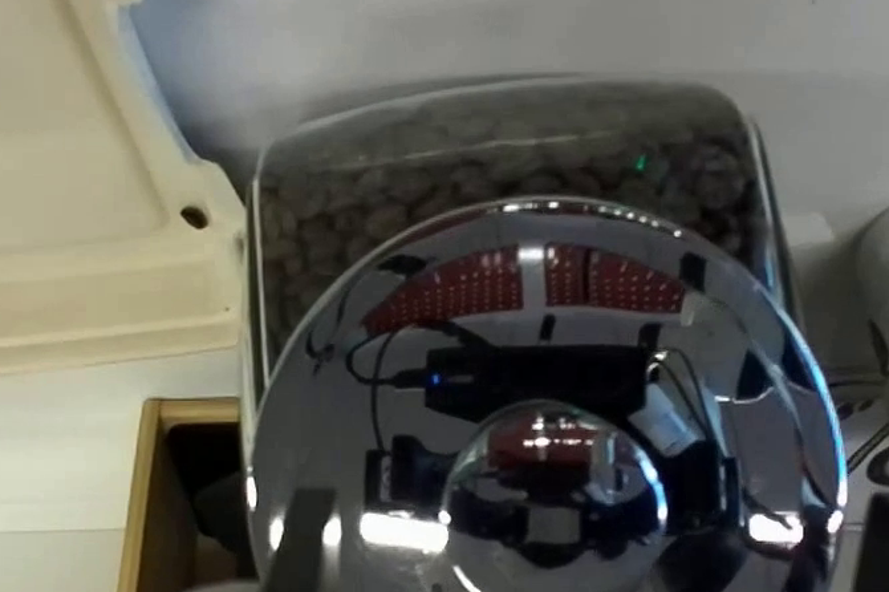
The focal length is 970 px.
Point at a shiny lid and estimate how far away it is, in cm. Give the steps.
Location: (548, 406)
Edge pixels: (293, 336), (825, 585)
Span in the image = sqrt((825 - 293)^2 + (585 - 336)^2) = 587 px
True span: about 12.6 cm
Distance from the camera = focal length * true span / span in the image = 970 * 12.6 / 587 = 20.8 cm
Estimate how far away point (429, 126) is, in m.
0.255
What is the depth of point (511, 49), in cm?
29.3
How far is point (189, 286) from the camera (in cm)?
36.1
